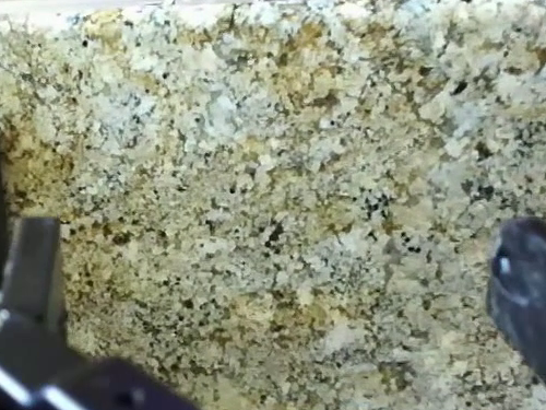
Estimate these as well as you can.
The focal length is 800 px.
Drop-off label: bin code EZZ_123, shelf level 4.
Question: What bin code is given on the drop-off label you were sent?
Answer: EZZ_123

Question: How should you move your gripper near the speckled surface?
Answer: I should approach it slowly and avoid pressing or dragging my fingers hard against it, so nothing gets scratched or strained.

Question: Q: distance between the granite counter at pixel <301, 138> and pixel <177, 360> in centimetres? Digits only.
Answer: 22.4

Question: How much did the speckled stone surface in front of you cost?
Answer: I can't tell what the stone surface cost from a photo.

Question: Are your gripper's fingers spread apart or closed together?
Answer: The gripper's fingers are spread apart.

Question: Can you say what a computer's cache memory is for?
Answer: Cache memory keeps frequently used data close to the processor so it can be reached faster.

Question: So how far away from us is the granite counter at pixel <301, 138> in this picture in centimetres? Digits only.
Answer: 62.8

